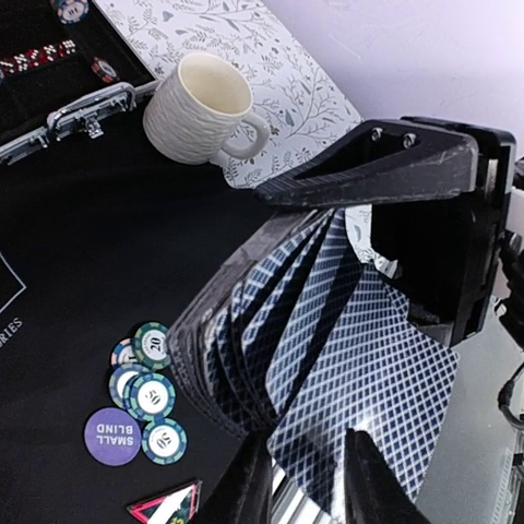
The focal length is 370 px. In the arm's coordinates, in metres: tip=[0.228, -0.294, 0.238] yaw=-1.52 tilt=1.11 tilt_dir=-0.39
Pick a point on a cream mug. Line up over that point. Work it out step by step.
Cream mug: pixel (198, 106)
Where the gripper would land: (309, 445)
Error right in the picture ≈ -0.012 m
Error up in the picture ≈ 0.274 m
Picture right, in the arm's axes = (cos(yaw), sin(yaw)) = (cos(-1.52), sin(-1.52)) = (0.051, -0.999)
Picture up, in the arm's axes = (-sin(yaw), cos(yaw)) = (0.999, 0.051)
Move = error right × picture right + error up × picture up = -0.012 × (0.051, -0.999) + 0.274 × (0.999, 0.051) = (0.273, 0.026) m
Target = tip + move = (0.228, -0.294) + (0.273, 0.026) = (0.501, -0.268) m
Distance to move = √(0.273² + 0.026²) = 0.274 m
Already lined up (within 0.02 m)? 0.274 ≥ 0.02, so no
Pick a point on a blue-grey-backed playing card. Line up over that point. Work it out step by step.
Blue-grey-backed playing card: pixel (380, 379)
Where the gripper would land: (309, 445)
Error right in the picture ≈ 0.026 m
Error up in the picture ≈ 0.021 m
Picture right, in the arm's axes = (cos(yaw), sin(yaw)) = (cos(-1.52), sin(-1.52)) = (0.051, -0.999)
Picture up, in the arm's axes = (-sin(yaw), cos(yaw)) = (0.999, 0.051)
Move = error right × picture right + error up × picture up = 0.026 × (0.051, -0.999) + 0.021 × (0.999, 0.051) = (0.022, -0.025) m
Target = tip + move = (0.228, -0.294) + (0.022, -0.025) = (0.250, -0.319) m
Distance to move = √(0.022² + (-0.025)²) = 0.033 m
Already lined up (within 0.02 m)? 0.033 ≥ 0.02, so no
